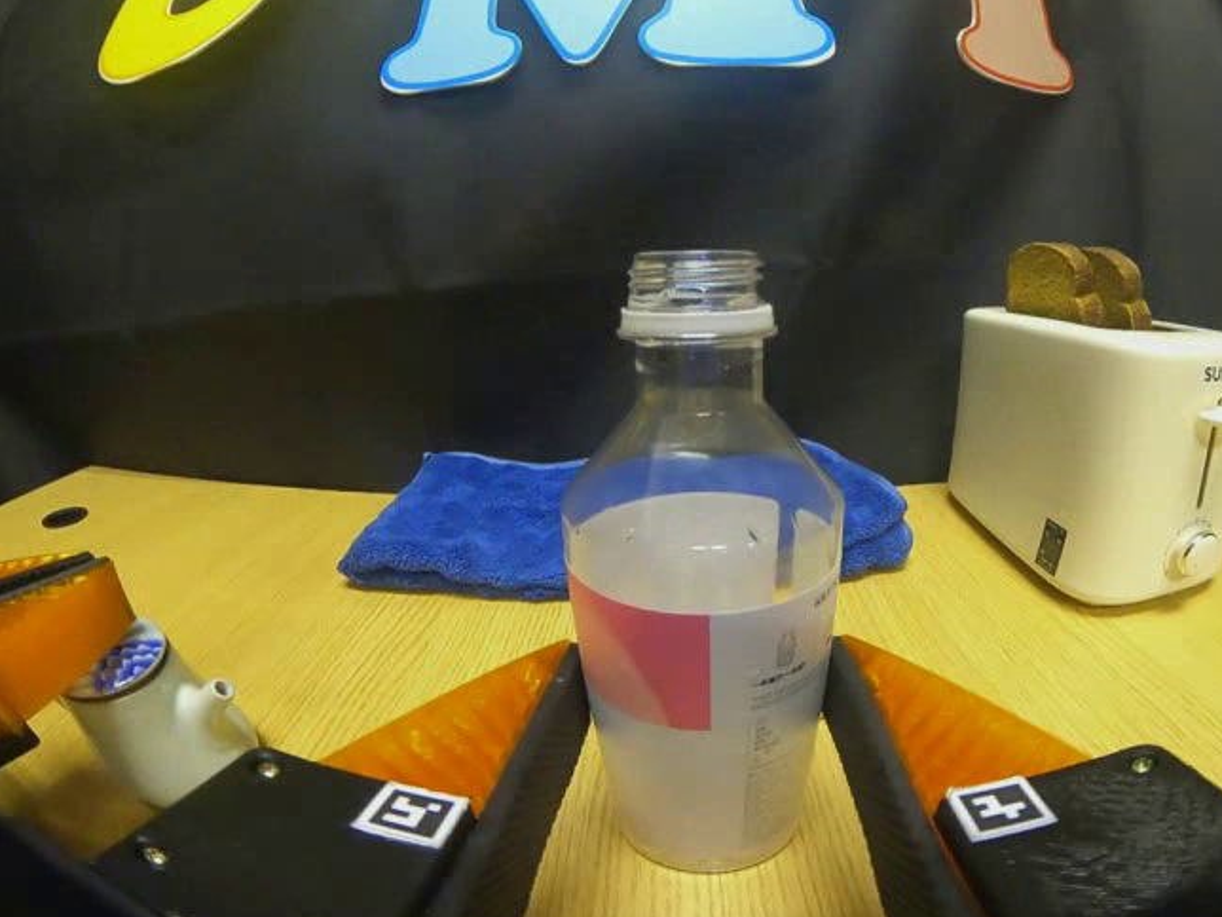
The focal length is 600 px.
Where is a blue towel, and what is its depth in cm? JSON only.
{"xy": [463, 534], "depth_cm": 33.4}
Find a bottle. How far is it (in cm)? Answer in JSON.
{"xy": [701, 502], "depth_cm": 10.1}
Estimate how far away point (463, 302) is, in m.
0.42
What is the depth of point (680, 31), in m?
0.39
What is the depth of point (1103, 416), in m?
0.25
